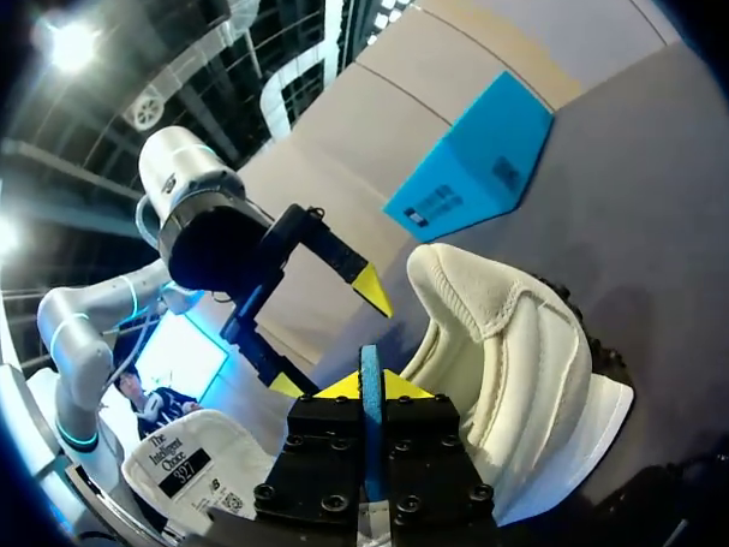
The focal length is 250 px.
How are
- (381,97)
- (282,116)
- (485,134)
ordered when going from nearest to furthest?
(485,134) < (381,97) < (282,116)

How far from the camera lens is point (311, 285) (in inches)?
63.99

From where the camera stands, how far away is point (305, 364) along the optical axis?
1.872 meters

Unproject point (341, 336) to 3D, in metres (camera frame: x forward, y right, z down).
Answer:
(0.794, -0.074, 0.200)

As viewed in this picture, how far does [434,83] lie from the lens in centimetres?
152.3

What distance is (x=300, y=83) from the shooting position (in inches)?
188.13

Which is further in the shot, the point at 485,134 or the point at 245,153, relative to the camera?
the point at 245,153

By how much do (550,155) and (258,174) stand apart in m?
1.712

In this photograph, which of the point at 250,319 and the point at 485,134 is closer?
the point at 250,319

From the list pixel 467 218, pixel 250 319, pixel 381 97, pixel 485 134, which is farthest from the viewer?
pixel 381 97

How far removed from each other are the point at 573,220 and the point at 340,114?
1.935 meters

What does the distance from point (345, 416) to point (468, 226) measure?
434 mm

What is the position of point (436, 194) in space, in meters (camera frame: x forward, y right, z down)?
(0.412, 0.124, -0.138)

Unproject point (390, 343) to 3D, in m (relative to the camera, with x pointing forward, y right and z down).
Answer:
(0.401, 0.043, 0.114)

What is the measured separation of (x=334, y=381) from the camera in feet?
1.720

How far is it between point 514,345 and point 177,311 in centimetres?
73.7

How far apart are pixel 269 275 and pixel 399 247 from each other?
1.594 meters

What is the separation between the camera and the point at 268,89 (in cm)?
430.8

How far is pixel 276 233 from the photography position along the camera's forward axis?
0.180m

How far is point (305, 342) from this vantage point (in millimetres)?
1786

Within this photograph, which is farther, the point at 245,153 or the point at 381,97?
the point at 245,153

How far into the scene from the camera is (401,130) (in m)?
1.682

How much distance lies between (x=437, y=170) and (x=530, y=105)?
0.263m
